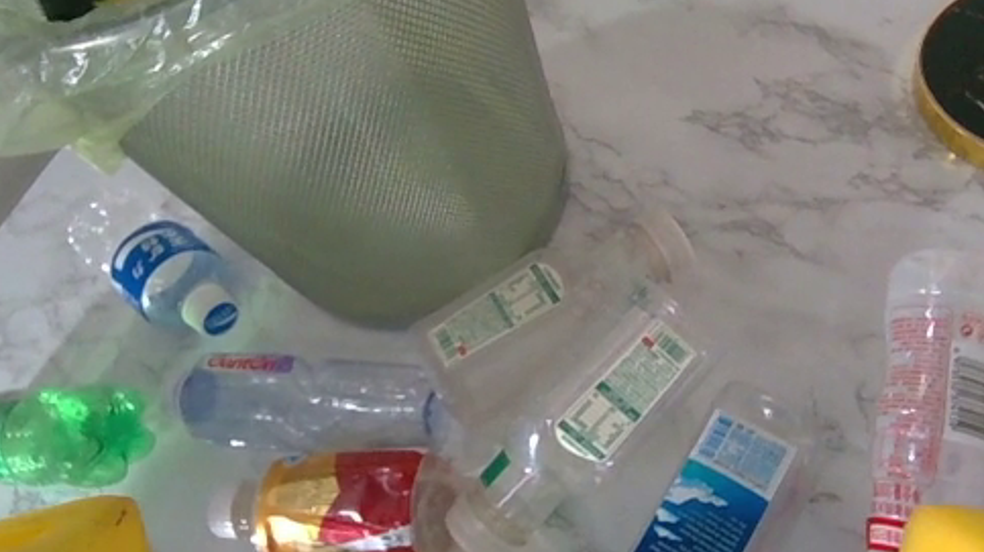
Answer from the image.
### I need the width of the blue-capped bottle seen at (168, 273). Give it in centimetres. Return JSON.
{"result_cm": 6.0}

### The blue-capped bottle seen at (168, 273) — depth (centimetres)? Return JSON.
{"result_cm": 52.2}

